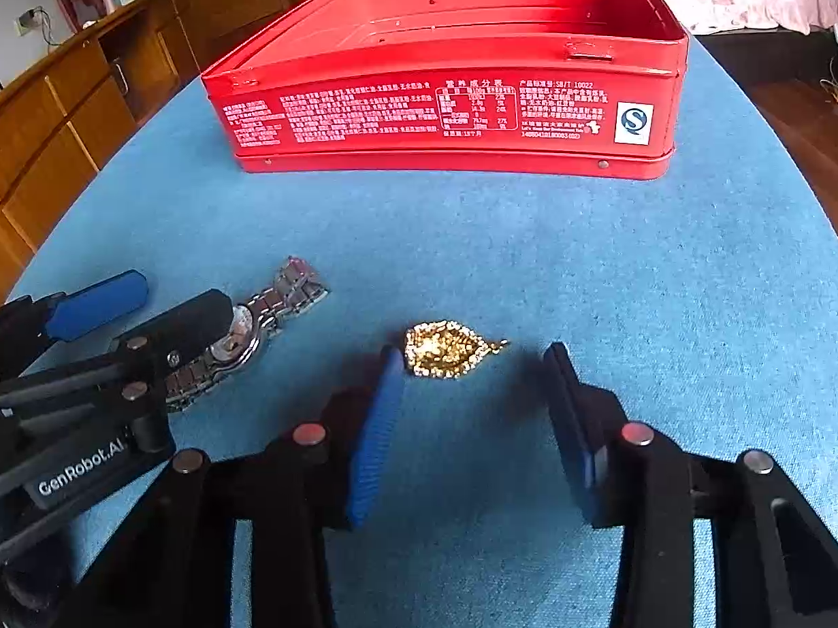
Estimate the gold pendant at (447, 348)'s real width, not how big it looks in the image. -> approx. 18 millimetres
Length of the gold pendant at (447, 348) (longest side)? -> approx. 29 millimetres
